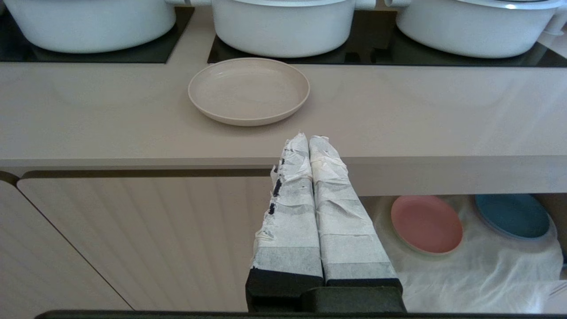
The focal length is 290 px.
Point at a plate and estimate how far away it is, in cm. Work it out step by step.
Location: (248, 90)
Opposite edges: (187, 92), (309, 92)
Size in the image = 309 − 187 = 122 px
Real size ≈ 19.7 cm
Depth = focal length × real size / size in the image = 290 × 19.7 / 122 = 46.8 cm
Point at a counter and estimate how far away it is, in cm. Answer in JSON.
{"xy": [111, 115], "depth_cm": 45.0}
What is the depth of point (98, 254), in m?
0.55
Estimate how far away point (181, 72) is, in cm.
54.6
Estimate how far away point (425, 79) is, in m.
0.56
